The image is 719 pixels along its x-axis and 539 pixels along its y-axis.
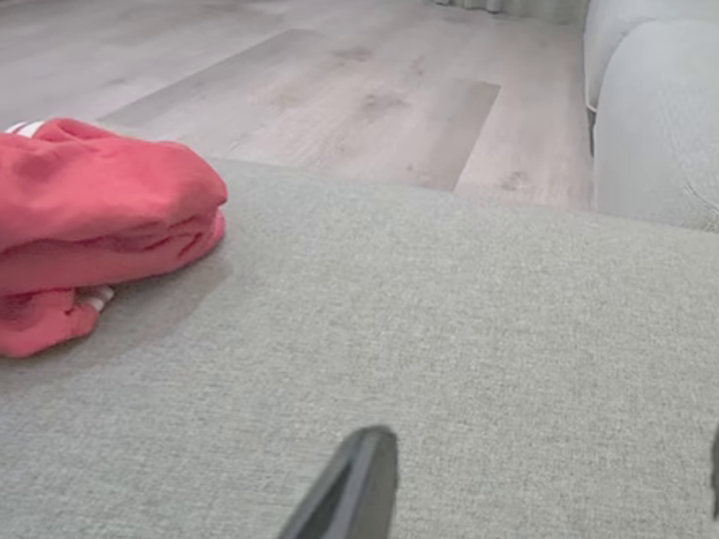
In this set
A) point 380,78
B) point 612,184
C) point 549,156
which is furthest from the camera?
point 380,78

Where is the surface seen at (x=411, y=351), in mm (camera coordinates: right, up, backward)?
(20, -31, -310)

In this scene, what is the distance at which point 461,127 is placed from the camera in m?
2.00

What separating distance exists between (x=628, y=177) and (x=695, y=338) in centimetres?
65.3

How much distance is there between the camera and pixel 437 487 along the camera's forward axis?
243 mm

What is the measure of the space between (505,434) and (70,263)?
6.63 inches

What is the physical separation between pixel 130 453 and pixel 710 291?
26.4 cm

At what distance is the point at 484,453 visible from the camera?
0.26 m

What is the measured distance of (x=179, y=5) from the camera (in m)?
3.02

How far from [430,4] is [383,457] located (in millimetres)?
3798

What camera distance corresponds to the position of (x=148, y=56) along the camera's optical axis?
2340mm

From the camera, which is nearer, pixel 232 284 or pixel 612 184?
pixel 232 284

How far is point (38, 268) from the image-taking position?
313 mm

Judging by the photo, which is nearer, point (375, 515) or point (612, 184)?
point (375, 515)

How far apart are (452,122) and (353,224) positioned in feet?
5.47

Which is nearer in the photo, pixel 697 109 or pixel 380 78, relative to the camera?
pixel 697 109

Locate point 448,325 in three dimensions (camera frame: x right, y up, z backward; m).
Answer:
(0.036, -0.023, -0.327)

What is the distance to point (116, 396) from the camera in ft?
0.94

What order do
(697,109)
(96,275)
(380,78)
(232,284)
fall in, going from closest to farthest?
(96,275) < (232,284) < (697,109) < (380,78)

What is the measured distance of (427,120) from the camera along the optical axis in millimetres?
2024

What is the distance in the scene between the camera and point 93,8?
2.78 m

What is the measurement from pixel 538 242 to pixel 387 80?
6.533 feet

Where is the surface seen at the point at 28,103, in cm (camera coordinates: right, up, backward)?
(-65.8, 33.1, -187.5)
